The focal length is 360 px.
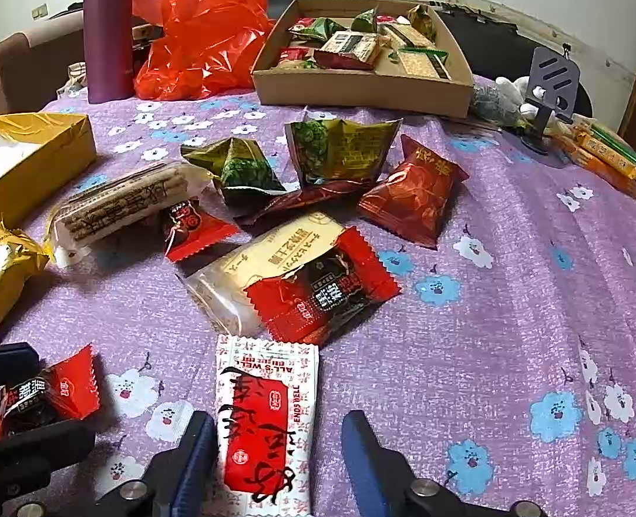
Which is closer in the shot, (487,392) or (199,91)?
(487,392)

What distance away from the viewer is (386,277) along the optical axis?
16.9cm

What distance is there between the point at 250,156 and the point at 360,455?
0.546ft

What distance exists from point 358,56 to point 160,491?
15.50 inches

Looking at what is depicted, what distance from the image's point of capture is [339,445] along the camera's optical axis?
115mm

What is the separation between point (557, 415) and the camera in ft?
0.403

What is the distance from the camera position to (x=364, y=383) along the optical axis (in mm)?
134

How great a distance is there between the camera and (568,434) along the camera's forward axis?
0.116m

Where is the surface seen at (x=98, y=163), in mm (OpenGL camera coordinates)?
(-179, 89, -258)

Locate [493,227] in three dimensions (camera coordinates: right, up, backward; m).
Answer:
(0.113, 0.024, -0.214)

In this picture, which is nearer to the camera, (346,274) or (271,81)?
(346,274)

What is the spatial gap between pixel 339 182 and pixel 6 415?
19.6cm

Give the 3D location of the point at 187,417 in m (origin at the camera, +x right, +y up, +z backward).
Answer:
(-0.048, -0.057, -0.117)

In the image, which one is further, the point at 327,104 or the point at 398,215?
the point at 327,104

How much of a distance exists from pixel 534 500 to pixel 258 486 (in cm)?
10.7

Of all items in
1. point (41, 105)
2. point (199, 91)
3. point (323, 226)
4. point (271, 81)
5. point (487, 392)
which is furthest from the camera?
point (41, 105)

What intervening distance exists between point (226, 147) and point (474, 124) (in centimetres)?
29.0

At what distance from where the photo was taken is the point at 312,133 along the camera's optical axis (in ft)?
0.618

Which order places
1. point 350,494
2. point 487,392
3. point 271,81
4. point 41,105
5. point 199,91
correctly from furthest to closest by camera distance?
point 41,105
point 199,91
point 271,81
point 487,392
point 350,494

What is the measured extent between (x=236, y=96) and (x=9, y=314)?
1.002 feet

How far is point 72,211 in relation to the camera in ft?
0.485

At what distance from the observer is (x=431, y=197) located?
0.650ft

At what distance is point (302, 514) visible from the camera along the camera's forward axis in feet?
0.302
